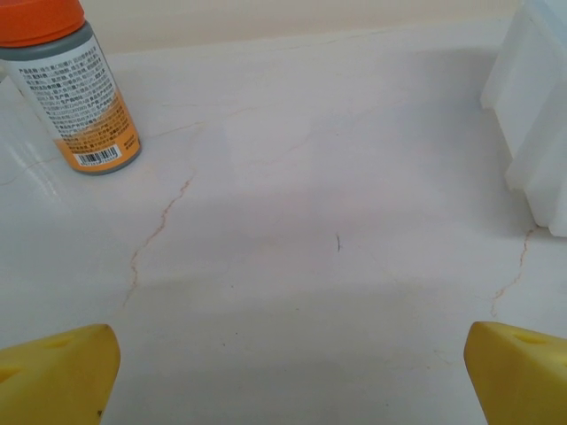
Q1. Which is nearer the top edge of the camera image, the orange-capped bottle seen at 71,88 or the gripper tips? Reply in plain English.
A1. The orange-capped bottle seen at 71,88 is nearer the top of the camera image than the gripper tips.

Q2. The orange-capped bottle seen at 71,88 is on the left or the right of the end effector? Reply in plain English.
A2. My answer: left.

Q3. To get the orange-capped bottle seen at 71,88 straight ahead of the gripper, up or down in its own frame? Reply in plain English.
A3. You'd move up.

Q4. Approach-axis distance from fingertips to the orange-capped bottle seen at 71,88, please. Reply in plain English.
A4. Looks like 13.8 cm.

